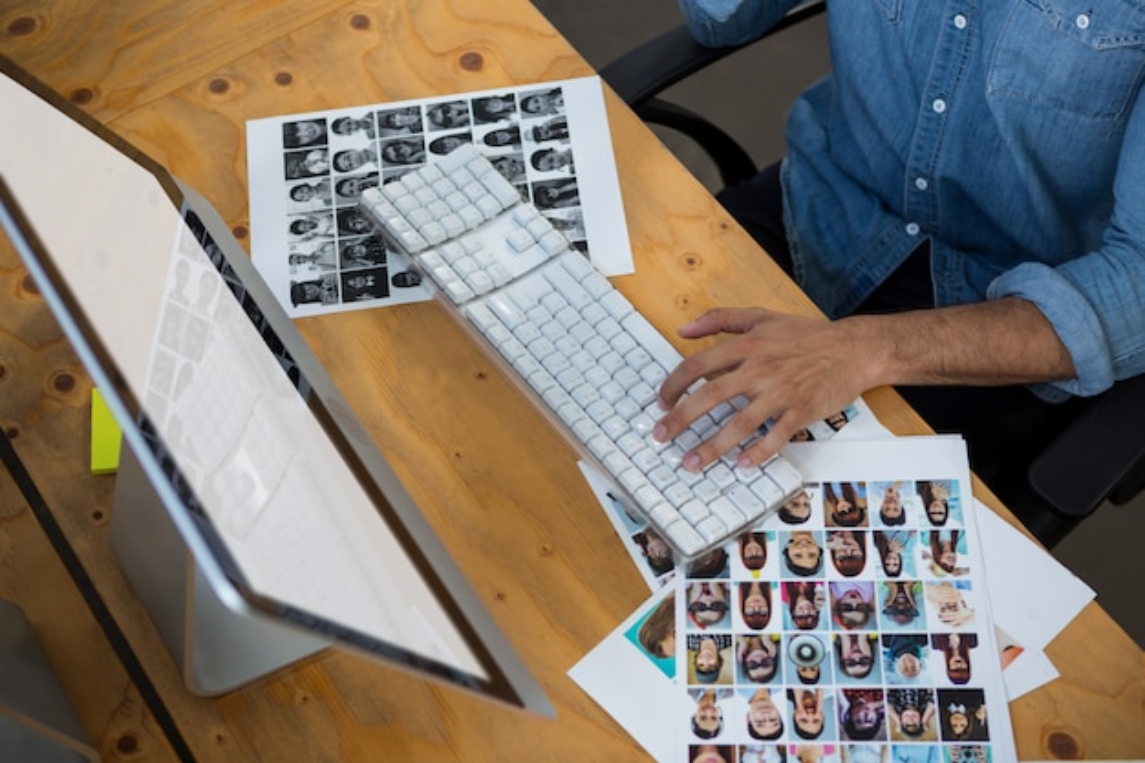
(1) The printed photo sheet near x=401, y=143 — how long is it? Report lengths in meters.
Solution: around 0.31 m
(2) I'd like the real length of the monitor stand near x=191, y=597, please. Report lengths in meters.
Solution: around 0.18 m
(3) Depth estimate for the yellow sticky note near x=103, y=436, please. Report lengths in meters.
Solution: around 1.70 m
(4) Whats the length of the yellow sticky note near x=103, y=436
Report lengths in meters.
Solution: around 0.07 m
